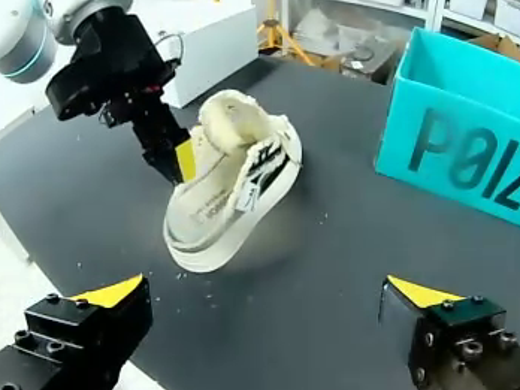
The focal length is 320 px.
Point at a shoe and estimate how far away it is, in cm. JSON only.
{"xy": [223, 192], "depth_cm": 37.4}
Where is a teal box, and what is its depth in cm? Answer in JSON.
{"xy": [505, 169], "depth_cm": 32.6}
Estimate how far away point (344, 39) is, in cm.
239.4
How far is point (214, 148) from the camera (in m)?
0.38
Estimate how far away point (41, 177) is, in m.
0.46
